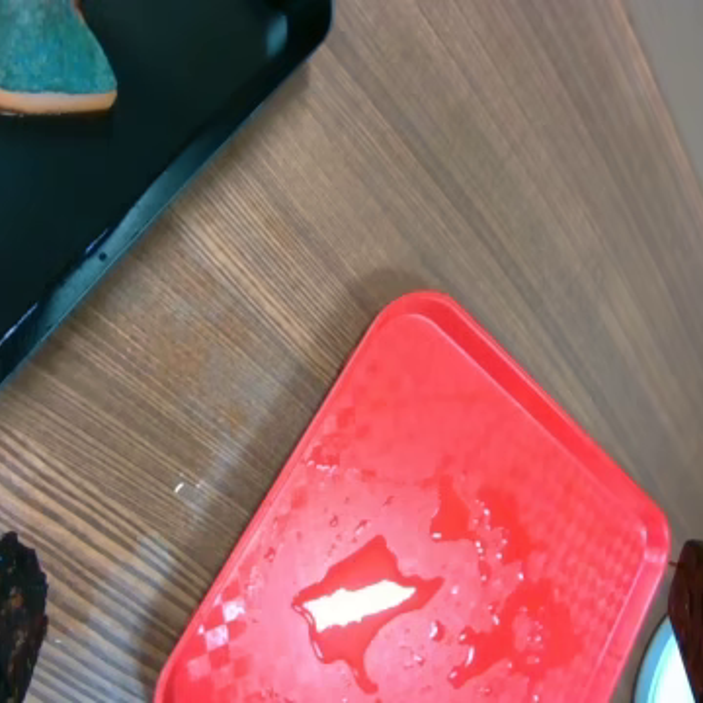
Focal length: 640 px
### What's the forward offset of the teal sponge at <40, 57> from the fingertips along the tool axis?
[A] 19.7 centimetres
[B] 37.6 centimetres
A

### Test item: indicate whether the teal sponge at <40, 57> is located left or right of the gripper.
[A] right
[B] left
B

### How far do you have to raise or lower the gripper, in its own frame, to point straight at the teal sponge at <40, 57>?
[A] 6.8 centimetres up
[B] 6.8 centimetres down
A

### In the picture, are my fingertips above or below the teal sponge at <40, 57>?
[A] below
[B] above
A

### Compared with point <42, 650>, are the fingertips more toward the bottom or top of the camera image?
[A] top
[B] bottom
A

